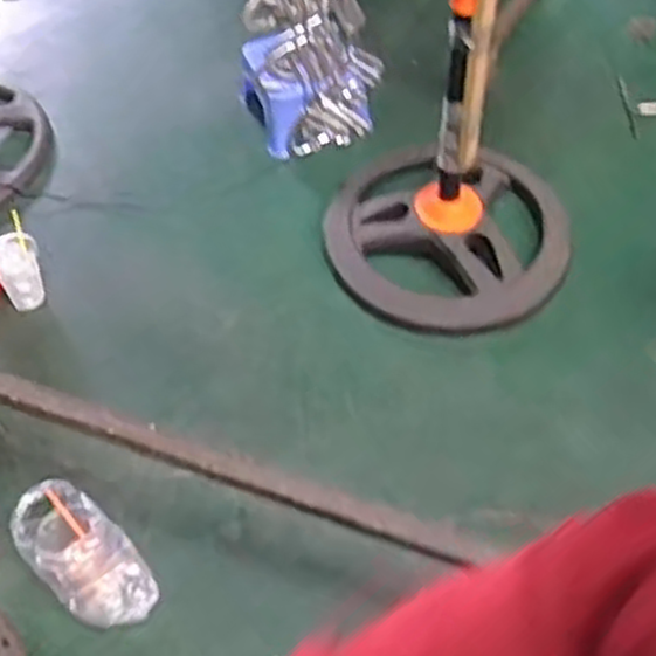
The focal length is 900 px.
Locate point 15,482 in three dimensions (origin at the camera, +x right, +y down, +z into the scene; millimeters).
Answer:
(-536, 258, 1595)

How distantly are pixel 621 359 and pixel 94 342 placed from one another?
3.152 feet

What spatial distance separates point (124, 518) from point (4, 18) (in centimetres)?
161.9

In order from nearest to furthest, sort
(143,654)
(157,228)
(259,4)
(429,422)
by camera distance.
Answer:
(259,4), (143,654), (429,422), (157,228)

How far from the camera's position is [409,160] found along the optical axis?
189.6 centimetres

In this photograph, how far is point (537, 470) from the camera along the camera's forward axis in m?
1.564

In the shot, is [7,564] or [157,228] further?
[157,228]

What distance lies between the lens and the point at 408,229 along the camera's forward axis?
1.795 m

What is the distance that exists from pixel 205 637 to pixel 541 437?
0.631 metres

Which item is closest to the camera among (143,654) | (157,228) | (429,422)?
(143,654)

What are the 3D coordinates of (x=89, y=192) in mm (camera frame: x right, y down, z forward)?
(-500, -285, 1863)

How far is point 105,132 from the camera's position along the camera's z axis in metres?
1.970

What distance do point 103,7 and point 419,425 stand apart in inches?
58.28

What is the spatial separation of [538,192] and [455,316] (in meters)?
0.347

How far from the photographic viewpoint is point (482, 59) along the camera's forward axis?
1.446 metres

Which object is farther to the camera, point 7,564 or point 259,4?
point 7,564

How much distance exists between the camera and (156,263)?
1775 mm

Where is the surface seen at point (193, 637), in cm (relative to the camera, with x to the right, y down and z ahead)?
(-19.4, 43.5, 137.3)

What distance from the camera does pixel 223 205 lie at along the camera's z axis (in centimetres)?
184.1

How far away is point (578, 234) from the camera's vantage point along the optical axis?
1.759 m

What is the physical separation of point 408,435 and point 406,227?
429mm

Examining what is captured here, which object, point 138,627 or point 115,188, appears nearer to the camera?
point 138,627

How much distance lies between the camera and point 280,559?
1458 millimetres
